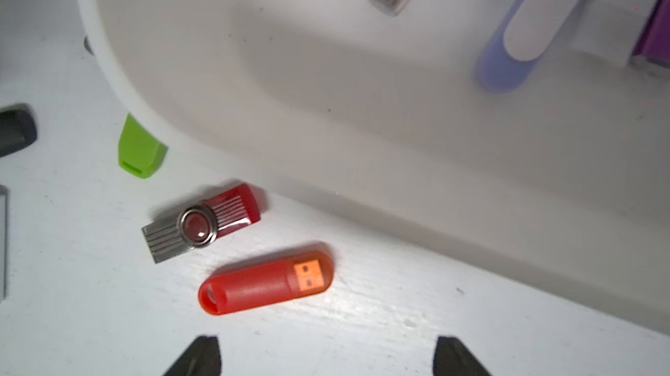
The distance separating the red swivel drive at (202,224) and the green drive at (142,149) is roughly 4cm.
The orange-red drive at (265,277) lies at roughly 15cm from the camera.
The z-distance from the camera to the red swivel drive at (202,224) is 15cm.
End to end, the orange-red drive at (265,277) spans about 6cm.
